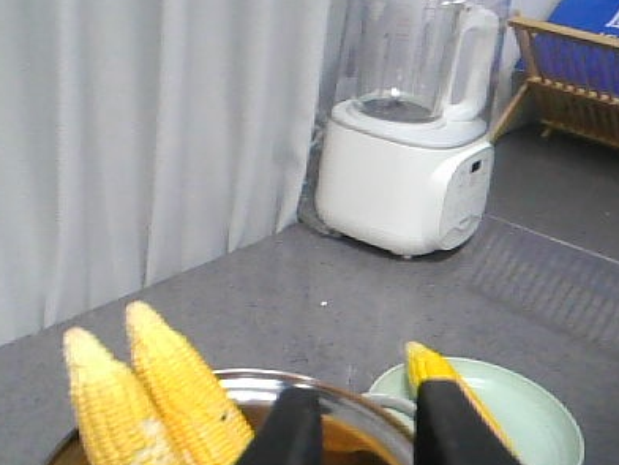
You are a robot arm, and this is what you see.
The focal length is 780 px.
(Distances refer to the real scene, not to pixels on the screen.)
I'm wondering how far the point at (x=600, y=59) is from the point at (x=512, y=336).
about 638 mm

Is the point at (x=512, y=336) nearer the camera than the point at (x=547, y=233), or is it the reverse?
the point at (x=512, y=336)

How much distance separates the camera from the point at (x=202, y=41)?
about 851 mm

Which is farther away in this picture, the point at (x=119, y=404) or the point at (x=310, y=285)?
the point at (x=310, y=285)

